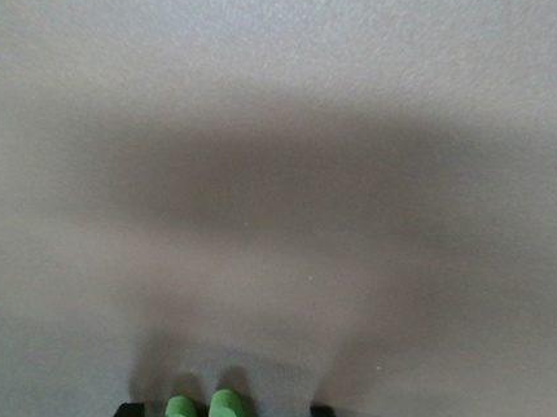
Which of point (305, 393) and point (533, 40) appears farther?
point (305, 393)

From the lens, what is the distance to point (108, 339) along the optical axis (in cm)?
14.2

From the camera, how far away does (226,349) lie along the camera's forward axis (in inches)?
5.56

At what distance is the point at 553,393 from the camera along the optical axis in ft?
0.47

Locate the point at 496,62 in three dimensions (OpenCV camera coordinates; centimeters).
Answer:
(4.9, -3.3, 11.6)

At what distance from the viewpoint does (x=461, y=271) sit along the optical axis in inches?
5.18

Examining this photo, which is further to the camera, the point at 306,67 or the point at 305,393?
the point at 305,393

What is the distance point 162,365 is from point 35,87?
83 mm

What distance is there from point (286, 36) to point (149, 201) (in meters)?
0.05

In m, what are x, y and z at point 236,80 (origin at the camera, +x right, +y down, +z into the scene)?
(-0.010, -0.030, 0.119)

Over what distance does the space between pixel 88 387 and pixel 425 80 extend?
127 mm

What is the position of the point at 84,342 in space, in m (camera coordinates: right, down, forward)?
(-0.057, 0.039, 0.142)

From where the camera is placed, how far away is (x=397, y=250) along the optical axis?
130 mm

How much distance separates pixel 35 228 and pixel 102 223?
1.9cm

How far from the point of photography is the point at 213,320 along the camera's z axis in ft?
0.45

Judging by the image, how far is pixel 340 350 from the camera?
14.0cm

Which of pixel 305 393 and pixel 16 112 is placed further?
pixel 305 393

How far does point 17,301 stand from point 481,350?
0.431 feet

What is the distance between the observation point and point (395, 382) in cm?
14.2

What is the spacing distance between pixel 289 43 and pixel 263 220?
1.69 inches

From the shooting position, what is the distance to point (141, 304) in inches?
5.42
